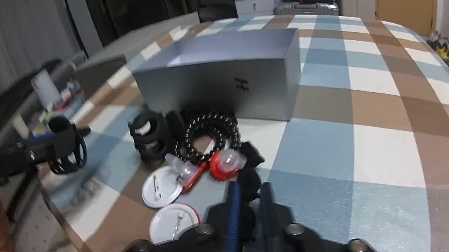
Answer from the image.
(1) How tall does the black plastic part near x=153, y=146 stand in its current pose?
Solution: 4.1cm
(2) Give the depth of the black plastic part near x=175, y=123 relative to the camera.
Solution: 17.7cm
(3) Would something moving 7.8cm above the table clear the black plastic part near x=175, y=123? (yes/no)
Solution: yes
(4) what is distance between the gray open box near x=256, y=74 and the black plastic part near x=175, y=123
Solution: 8.2cm
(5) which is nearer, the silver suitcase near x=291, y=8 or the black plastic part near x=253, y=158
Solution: the black plastic part
